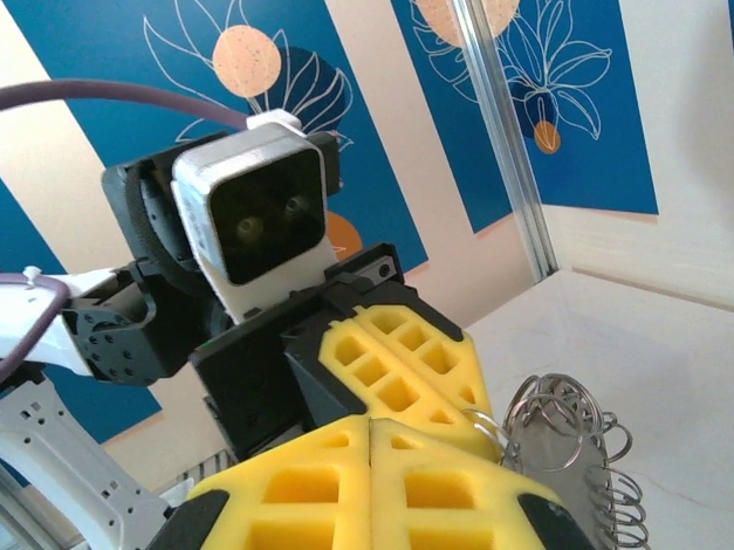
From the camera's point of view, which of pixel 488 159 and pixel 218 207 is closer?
pixel 218 207

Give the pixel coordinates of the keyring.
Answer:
[566, 444]

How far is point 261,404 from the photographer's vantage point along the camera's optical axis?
0.557 feet

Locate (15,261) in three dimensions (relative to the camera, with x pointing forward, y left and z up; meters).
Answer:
(0.648, 0.501, 0.019)

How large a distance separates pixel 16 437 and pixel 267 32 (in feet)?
2.031

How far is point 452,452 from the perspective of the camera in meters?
0.075

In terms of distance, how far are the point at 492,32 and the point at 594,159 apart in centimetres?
28.4

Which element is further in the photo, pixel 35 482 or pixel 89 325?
pixel 35 482

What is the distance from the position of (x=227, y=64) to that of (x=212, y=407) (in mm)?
661

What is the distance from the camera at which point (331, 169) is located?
0.169 m

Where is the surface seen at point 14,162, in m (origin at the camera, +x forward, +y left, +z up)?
(0.625, 0.484, 0.155)

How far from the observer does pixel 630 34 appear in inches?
22.97

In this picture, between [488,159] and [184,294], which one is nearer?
[184,294]

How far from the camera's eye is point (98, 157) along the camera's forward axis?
0.658 meters

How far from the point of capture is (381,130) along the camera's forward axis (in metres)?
0.797

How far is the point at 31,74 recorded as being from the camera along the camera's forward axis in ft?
2.006

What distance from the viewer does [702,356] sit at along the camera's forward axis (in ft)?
1.888

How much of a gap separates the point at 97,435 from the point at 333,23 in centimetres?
76.1
